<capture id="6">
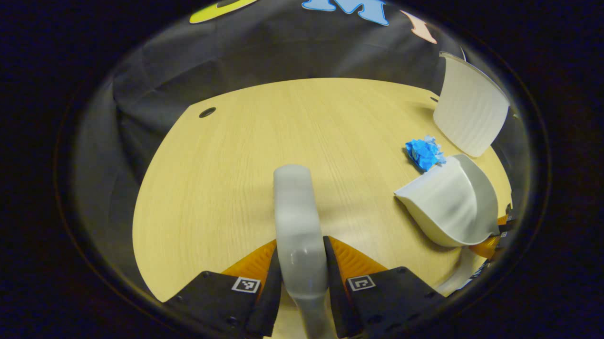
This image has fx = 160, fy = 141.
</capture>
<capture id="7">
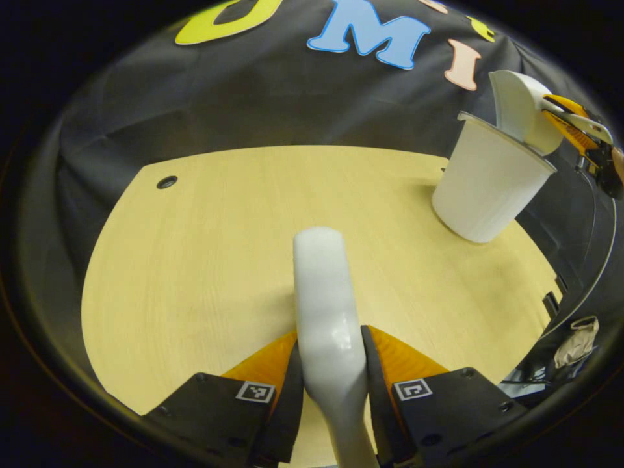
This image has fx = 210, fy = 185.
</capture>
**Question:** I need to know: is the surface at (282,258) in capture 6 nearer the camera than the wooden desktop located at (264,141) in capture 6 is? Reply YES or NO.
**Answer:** YES.

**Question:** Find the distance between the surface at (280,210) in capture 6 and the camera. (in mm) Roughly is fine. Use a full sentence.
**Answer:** The estimated depth of the surface at (280,210) in capture 6 from the camera is 126 mm.

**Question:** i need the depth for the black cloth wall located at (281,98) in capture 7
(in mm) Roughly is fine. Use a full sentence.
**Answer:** Measured from the camera, the black cloth wall located at (281,98) in capture 7 is 453 mm away.

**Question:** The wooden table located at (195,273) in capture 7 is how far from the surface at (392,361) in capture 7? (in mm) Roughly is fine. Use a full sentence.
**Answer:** The straight-line distance between the surface at (392,361) in capture 7 and the wooden table located at (195,273) in capture 7 is 297 mm.

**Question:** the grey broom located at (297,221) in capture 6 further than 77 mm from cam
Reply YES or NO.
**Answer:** YES.

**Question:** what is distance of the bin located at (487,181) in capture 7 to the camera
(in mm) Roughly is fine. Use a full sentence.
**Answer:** The bin located at (487,181) in capture 7 sits 287 mm from the camera.

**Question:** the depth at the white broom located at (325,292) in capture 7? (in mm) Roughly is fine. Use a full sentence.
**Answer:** The white broom located at (325,292) in capture 7 sits 127 mm from the camera.

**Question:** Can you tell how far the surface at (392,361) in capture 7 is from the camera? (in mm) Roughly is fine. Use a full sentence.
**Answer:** The surface at (392,361) in capture 7 has a depth from the camera of 89 mm.

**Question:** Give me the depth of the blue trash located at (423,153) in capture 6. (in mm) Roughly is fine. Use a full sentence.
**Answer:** The picture puts the blue trash located at (423,153) in capture 6 at a depth of 184 mm.

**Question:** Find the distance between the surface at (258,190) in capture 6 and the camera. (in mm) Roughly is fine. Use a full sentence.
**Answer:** The surface at (258,190) in capture 6 sits 189 mm from the camera.

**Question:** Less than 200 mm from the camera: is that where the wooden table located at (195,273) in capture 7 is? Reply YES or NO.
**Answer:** NO.

